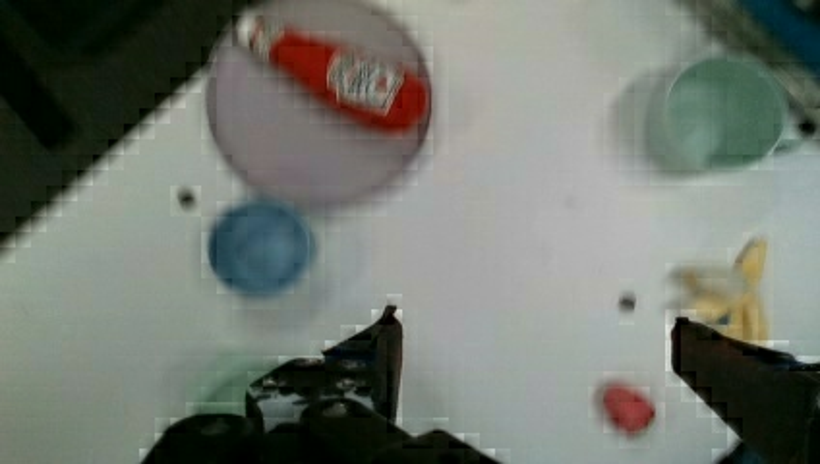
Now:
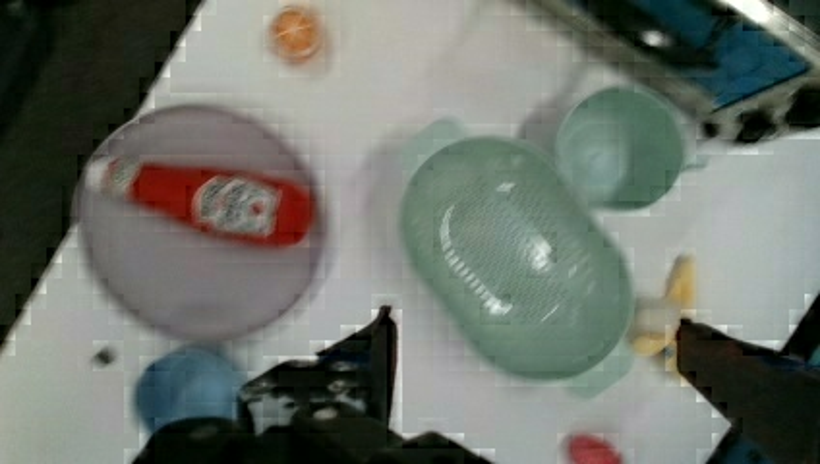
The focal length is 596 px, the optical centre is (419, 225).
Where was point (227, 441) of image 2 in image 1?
on the gripper
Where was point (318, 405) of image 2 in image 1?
on the gripper
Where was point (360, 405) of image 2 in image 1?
on the gripper
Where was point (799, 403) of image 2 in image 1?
on the gripper
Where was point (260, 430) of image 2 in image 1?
on the gripper
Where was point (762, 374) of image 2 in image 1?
on the gripper
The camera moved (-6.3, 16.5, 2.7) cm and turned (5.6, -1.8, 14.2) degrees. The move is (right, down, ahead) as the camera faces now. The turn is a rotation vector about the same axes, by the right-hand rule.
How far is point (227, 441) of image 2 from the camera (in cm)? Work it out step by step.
Same point in image 1: it moves with the camera, so can't triangulate
Estimated depth ≈ 9.3 cm
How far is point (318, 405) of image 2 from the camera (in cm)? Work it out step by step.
Same point in image 1: it moves with the camera, so can't triangulate
Estimated depth ≈ 10.5 cm
